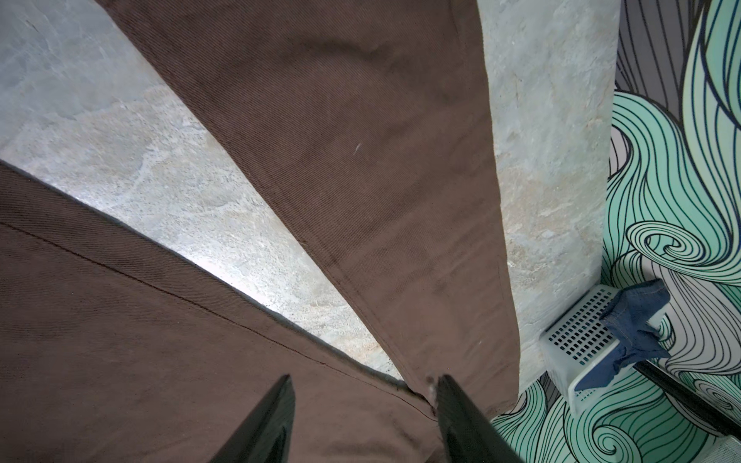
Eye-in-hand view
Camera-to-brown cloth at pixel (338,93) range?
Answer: Close to 192 millimeters.
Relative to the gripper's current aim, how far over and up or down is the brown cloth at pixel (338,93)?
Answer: The move is 17 millimeters left and 91 millimeters up.
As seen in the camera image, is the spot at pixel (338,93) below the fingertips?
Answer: No.
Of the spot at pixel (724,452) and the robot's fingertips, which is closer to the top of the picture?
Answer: The robot's fingertips are closer to the top edge than the spot at pixel (724,452).
